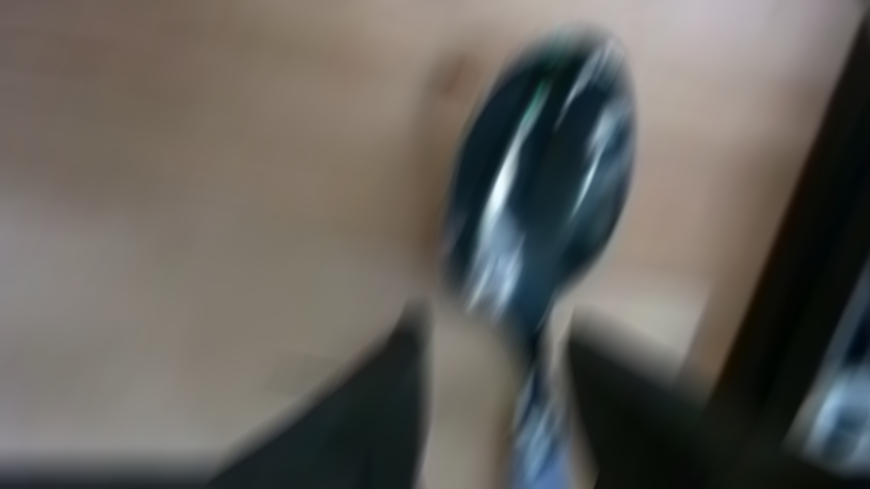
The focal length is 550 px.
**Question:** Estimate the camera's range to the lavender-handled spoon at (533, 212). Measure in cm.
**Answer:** 9.1

